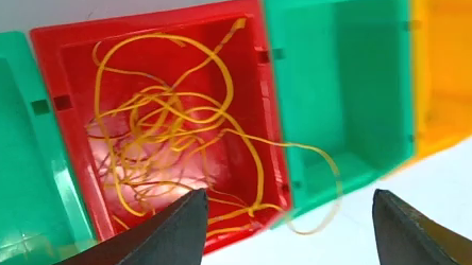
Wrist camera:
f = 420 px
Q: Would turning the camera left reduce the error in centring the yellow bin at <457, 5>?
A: no
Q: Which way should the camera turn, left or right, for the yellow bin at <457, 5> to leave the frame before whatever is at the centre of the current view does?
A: left
